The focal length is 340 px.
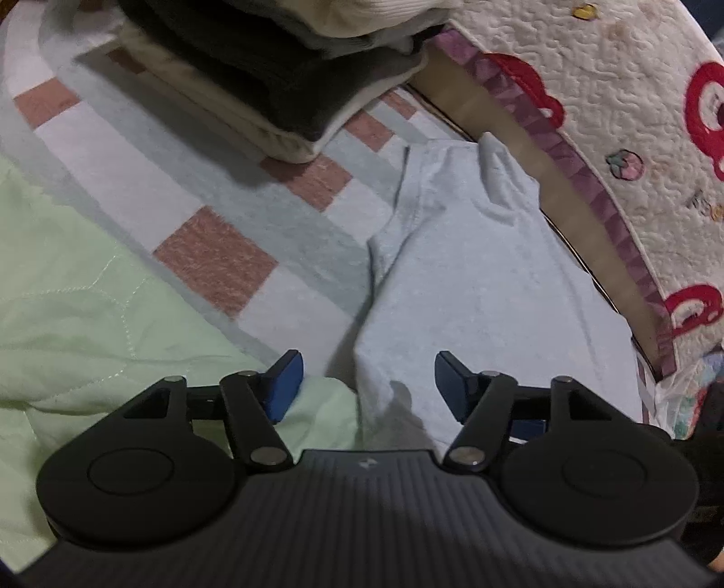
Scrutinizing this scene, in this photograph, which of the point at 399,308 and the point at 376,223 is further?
the point at 376,223

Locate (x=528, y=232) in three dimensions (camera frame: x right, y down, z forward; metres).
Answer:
(0.235, -0.070, 0.445)

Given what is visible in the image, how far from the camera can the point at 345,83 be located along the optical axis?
0.770 ft

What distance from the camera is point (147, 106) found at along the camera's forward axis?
0.712 ft

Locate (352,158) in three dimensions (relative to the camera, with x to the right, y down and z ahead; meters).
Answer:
(-0.013, -0.123, 0.327)

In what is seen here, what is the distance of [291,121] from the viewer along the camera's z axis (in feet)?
0.716

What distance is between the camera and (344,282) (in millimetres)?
248

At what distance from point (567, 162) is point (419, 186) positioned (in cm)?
35.1

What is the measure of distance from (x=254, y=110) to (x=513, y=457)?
26.4 cm

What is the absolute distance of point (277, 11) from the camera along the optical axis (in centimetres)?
16.2

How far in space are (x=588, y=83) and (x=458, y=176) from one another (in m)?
0.311

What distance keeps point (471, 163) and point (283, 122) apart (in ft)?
1.069

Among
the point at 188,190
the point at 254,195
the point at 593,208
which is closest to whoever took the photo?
the point at 188,190

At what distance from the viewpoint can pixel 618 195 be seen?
0.491 m

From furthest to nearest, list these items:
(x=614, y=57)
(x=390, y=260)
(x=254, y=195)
(x=614, y=57) > (x=390, y=260) > (x=254, y=195)

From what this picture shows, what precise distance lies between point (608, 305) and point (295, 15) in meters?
0.737

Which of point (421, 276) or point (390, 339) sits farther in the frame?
point (421, 276)

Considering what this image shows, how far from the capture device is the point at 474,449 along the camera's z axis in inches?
2.45

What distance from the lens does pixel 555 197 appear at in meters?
0.564

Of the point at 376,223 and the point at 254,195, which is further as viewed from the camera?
the point at 376,223

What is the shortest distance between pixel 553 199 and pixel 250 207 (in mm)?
566

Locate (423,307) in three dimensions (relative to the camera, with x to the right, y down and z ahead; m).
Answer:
(0.048, 0.022, 0.276)

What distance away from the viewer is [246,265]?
0.694 feet
